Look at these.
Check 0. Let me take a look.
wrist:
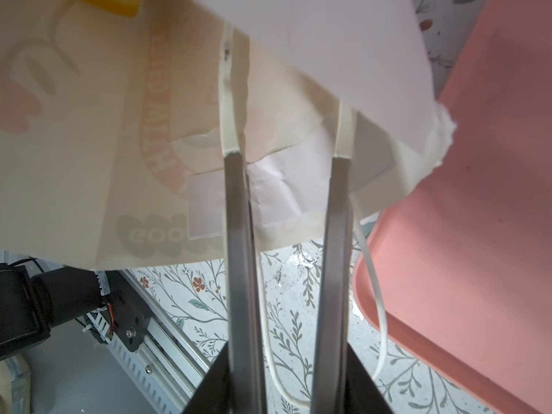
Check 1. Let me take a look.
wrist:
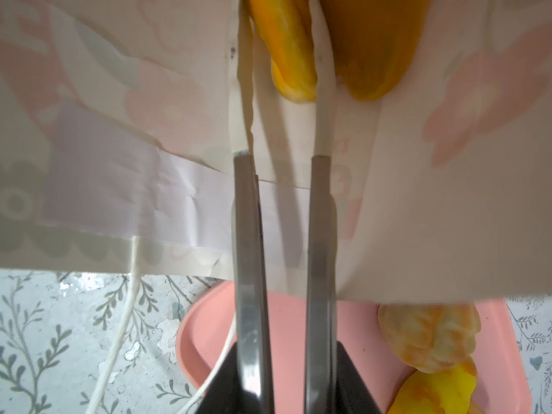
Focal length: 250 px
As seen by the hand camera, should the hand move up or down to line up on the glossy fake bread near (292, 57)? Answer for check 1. Up
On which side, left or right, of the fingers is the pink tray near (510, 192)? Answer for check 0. Right
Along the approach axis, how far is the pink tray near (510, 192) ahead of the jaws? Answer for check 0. 66 mm
